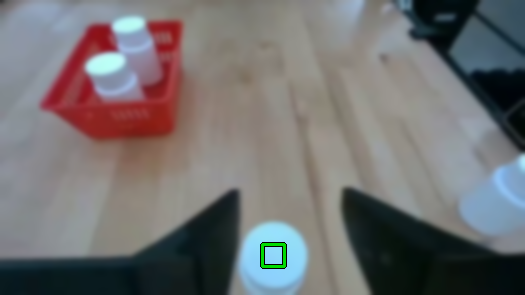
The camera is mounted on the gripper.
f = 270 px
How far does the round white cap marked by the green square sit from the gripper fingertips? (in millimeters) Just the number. 50
